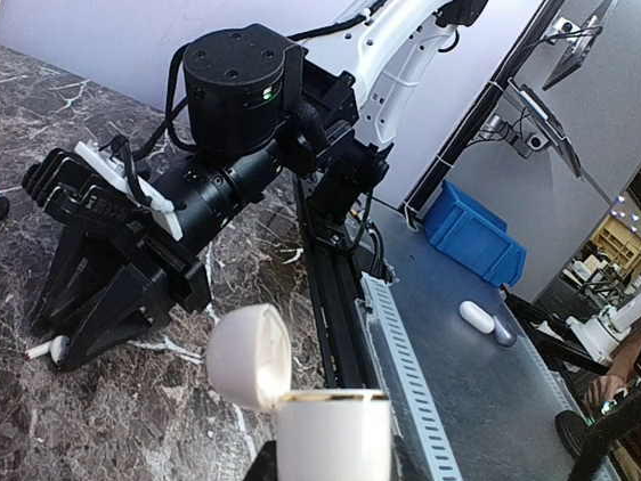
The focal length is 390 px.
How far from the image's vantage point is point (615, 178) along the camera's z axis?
112.4cm

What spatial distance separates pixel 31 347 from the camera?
7.50 inches

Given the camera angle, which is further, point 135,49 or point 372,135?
point 135,49

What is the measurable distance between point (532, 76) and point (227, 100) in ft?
2.998

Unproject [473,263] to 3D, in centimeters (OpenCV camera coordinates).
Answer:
(32.9, 4.9, 79.5)

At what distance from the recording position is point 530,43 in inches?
26.24

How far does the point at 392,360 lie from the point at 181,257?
0.264m

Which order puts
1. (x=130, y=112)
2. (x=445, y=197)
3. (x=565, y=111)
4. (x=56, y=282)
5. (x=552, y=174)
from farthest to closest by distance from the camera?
1. (x=552, y=174)
2. (x=565, y=111)
3. (x=445, y=197)
4. (x=130, y=112)
5. (x=56, y=282)

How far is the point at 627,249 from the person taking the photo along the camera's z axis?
4.487 m

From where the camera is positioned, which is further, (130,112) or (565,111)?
(565,111)

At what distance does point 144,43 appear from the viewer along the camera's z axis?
0.614m

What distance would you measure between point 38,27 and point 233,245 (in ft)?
2.100

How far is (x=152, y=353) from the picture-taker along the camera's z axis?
0.810 feet

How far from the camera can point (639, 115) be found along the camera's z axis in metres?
1.000

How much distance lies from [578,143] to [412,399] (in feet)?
3.612

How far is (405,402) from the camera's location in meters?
0.343

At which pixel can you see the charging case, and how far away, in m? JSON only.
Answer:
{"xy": [334, 457], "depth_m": 0.059}

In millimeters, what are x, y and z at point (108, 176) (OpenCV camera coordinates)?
(-88, -27, 145)
